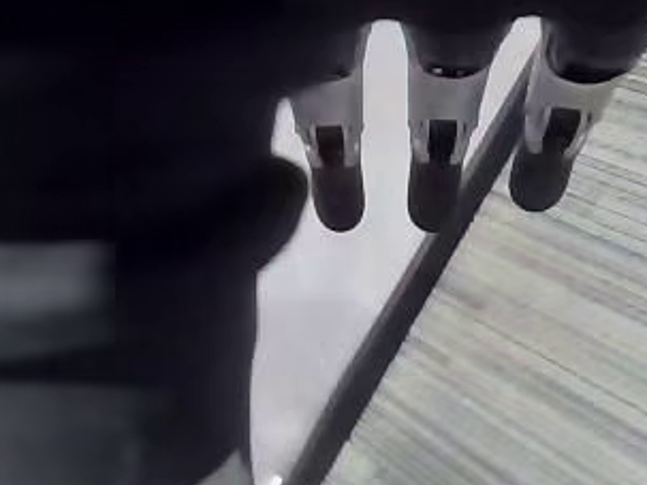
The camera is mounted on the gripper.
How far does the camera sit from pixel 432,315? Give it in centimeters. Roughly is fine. 73 centimetres
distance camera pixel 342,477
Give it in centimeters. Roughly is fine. 70 centimetres
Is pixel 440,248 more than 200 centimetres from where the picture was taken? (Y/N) N
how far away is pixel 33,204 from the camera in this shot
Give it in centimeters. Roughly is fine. 5 centimetres
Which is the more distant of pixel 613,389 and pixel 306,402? pixel 306,402
